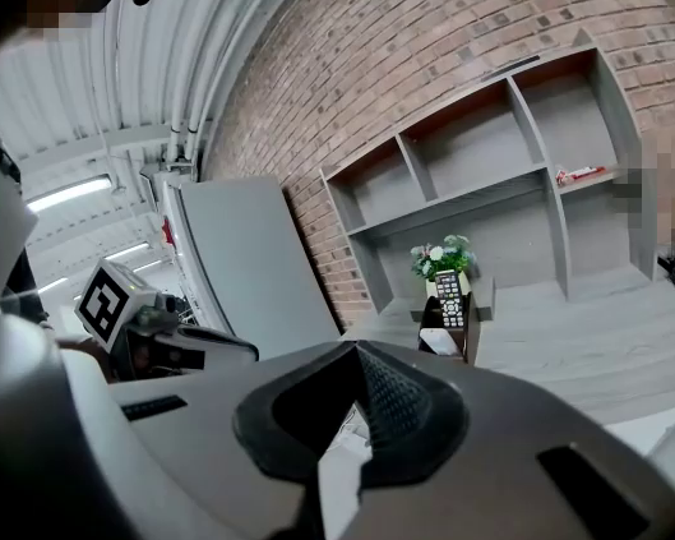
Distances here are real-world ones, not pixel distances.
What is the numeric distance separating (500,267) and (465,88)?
559 millimetres

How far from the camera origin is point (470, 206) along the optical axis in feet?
1.537

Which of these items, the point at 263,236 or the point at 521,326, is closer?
the point at 521,326

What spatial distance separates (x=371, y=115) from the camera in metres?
0.565

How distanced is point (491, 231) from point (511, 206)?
0.313 feet

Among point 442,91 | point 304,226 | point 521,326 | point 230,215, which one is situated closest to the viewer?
point 521,326

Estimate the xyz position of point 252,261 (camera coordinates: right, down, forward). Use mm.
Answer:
(-385, -35, 841)

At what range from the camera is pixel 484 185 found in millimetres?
341

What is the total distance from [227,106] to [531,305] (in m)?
2.280

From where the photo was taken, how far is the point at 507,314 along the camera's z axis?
398 mm

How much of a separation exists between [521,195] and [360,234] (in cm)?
55.0

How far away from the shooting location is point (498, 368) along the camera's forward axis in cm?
28.9

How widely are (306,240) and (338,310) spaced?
45.8 cm

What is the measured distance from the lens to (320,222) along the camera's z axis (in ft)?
3.184

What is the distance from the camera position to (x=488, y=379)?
0.052 meters

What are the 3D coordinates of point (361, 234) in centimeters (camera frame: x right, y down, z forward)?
(9.4, -13.9, 73.6)

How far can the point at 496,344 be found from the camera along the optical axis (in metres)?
0.341

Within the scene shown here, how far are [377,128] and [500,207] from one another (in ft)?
1.629

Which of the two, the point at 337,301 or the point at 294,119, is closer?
the point at 294,119

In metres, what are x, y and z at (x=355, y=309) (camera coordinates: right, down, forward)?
(0.096, 0.218, 1.052)

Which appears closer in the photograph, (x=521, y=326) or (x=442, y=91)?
(x=521, y=326)

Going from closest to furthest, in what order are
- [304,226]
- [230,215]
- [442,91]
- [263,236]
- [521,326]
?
[521,326]
[442,91]
[230,215]
[263,236]
[304,226]

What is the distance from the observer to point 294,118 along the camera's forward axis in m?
0.808
